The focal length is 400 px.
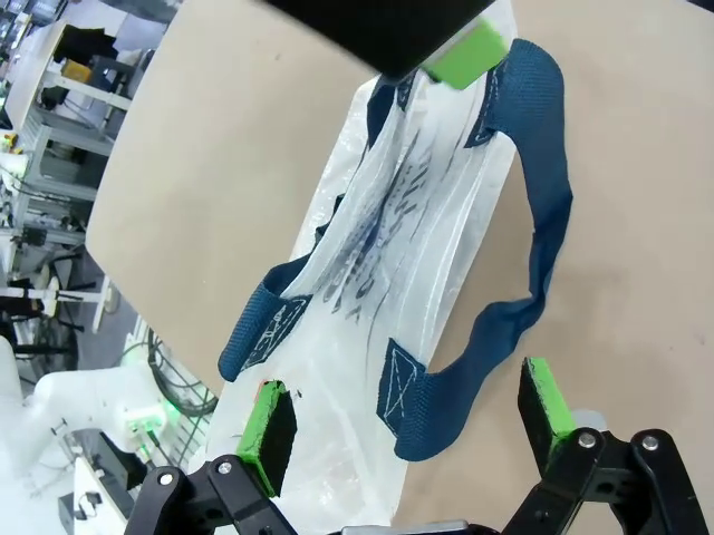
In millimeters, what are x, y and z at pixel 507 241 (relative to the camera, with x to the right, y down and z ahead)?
(128, -30, 330)

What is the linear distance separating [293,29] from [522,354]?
0.475 metres

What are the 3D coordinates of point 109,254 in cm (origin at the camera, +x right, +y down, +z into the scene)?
(-40.7, -3.4, 57.7)

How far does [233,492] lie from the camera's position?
0.085m

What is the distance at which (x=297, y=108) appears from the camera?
0.439 m

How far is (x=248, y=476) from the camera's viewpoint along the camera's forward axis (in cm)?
9.0

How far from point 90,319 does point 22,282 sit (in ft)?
2.126

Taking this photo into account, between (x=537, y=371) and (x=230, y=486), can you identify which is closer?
(x=230, y=486)

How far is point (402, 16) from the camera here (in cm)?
7.8

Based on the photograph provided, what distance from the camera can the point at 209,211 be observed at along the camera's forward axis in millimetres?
479

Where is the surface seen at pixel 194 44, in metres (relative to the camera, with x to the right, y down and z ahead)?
(-0.269, -0.382, 0.552)

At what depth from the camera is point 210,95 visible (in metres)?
0.510

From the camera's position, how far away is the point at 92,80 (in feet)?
5.756

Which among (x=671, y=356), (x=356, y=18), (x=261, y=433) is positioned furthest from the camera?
(x=671, y=356)

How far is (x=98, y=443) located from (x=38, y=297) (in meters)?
1.776

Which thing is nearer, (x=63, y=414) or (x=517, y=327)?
(x=517, y=327)

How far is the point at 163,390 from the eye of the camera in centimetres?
66.0

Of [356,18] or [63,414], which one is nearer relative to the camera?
[356,18]

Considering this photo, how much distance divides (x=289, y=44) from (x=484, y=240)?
1.172ft

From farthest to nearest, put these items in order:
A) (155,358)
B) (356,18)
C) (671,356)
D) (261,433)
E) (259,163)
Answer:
(155,358) → (259,163) → (671,356) → (261,433) → (356,18)

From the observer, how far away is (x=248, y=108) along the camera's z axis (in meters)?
0.473

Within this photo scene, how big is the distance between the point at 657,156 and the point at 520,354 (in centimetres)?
21.8

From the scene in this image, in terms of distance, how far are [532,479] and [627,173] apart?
10.98 inches
